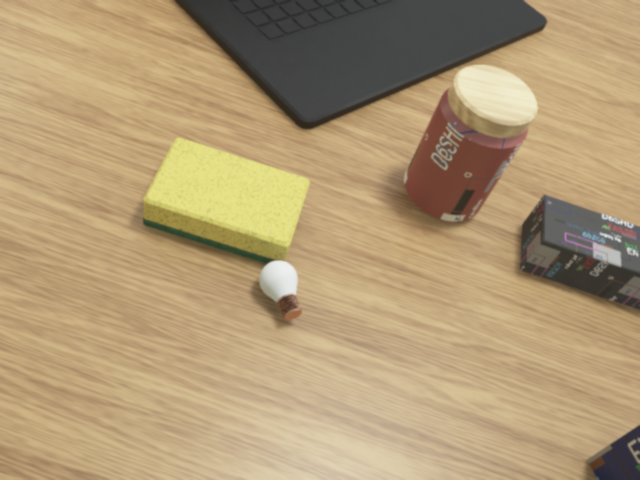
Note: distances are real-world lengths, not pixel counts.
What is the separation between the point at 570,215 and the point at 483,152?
0.304 ft

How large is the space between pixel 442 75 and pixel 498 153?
7.69 inches

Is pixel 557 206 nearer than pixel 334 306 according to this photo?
No

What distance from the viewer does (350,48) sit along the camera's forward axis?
0.59 meters

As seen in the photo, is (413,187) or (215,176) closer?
(215,176)

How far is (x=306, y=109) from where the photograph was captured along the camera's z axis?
526mm

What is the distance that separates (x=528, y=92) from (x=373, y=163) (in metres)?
0.13

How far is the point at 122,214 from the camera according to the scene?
44.1cm

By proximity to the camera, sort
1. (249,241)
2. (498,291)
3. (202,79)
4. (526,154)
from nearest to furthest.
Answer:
(249,241) → (498,291) → (202,79) → (526,154)

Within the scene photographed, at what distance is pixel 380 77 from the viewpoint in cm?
57.2

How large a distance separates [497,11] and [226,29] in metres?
0.29

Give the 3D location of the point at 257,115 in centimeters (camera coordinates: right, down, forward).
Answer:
(-4.9, -9.7, 52.7)

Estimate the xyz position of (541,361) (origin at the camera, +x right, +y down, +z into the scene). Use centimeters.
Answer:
(14.6, 8.0, 44.5)

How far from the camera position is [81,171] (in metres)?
0.46

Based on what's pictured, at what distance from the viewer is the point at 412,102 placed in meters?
0.58

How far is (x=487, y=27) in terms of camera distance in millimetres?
658

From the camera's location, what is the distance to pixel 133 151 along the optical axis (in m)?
0.48
